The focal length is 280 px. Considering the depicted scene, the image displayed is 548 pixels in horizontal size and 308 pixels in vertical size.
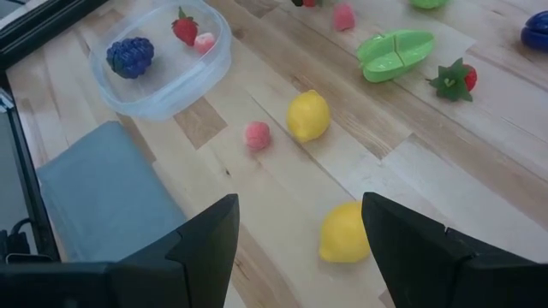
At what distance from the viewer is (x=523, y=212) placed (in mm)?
219

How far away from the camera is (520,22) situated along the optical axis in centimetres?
29.4

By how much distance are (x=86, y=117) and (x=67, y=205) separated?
0.139 metres

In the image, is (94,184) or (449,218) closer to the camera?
(449,218)

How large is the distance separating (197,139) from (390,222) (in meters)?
0.273

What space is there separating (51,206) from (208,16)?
292 millimetres

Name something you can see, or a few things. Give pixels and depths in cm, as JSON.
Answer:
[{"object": "lemon", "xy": [344, 231], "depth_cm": 21.1}]

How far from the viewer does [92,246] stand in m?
0.278

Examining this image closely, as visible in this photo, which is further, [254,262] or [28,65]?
[28,65]

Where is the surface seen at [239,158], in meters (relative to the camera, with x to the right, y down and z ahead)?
(-0.039, 0.003, 0.300)

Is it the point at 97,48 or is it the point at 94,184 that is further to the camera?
the point at 97,48

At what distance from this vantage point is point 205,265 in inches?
2.71

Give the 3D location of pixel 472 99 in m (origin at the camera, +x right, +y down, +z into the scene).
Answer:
(0.187, -0.053, 0.262)

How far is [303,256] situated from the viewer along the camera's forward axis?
243mm

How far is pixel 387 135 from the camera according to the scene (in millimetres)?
274

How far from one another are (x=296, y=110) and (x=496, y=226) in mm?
190

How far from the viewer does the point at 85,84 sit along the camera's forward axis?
417 millimetres

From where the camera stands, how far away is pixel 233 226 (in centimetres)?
9.3
